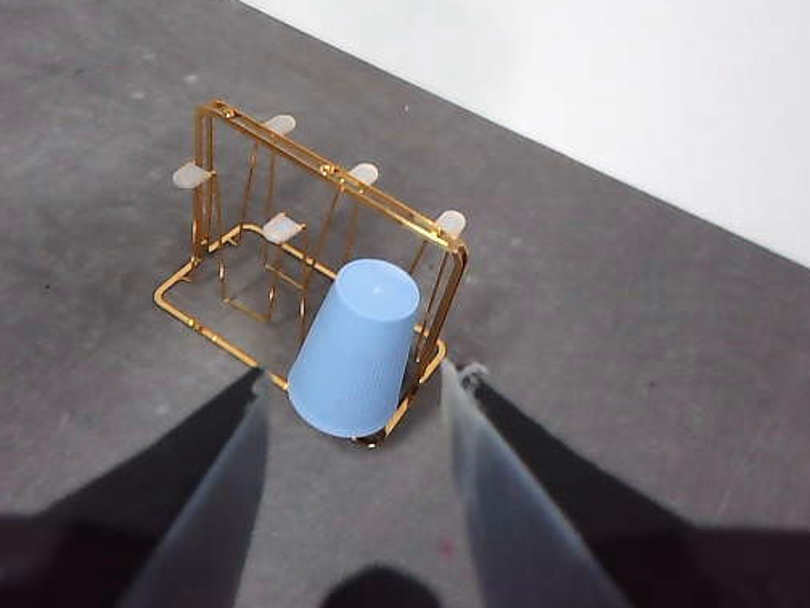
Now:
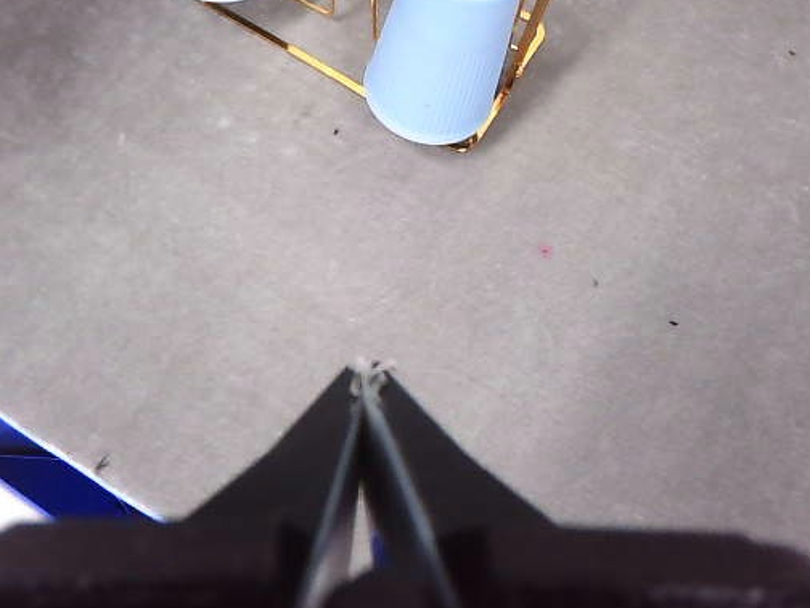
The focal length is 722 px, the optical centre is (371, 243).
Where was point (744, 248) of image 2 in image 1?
hidden
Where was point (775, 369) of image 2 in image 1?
out of view
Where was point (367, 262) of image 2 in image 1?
[277, 551]
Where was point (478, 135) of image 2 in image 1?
[385, 432]
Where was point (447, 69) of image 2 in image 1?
[359, 374]
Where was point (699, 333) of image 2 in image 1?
out of view
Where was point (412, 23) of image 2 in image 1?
[331, 335]
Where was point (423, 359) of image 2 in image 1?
out of view
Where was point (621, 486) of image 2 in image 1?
out of view
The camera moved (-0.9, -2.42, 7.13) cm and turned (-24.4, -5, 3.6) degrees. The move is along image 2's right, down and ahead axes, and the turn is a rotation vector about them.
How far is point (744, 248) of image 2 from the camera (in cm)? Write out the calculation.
In image 1: hidden, so can't triangulate
Depth by eye ≈ 47.8 cm
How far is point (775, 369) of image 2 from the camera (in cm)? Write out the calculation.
In image 1: out of view, so can't triangulate
Depth by eye ≈ 45.0 cm
